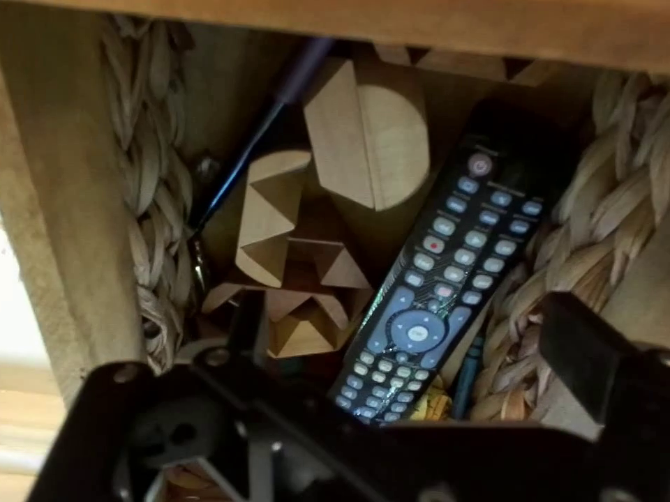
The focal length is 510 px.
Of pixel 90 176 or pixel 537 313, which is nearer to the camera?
pixel 90 176

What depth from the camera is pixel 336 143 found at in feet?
0.66

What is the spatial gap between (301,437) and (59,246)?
8.1cm

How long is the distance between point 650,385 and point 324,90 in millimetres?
136

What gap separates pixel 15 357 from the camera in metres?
0.42

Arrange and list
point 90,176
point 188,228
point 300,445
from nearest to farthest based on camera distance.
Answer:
1. point 300,445
2. point 90,176
3. point 188,228

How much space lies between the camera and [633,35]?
0.296 feet

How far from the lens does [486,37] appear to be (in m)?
0.09

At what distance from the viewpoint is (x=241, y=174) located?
217 mm

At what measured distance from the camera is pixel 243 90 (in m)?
0.20

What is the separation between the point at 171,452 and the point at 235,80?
0.14 m

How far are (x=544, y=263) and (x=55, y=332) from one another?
7.85 inches

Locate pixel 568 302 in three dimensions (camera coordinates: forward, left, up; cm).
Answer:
(14.9, -6.6, -1.5)

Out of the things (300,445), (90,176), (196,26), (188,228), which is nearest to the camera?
(300,445)

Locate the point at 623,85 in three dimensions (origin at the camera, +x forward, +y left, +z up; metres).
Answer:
(0.192, -0.104, 0.060)

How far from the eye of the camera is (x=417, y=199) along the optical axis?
0.24 m

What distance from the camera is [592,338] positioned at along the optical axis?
0.440 ft

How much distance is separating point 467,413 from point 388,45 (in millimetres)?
222

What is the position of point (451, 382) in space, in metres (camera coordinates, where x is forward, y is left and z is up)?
(0.313, -0.070, -0.079)

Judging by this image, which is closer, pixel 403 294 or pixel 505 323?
pixel 403 294

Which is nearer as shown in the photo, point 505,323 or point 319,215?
point 319,215

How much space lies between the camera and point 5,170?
0.11 metres
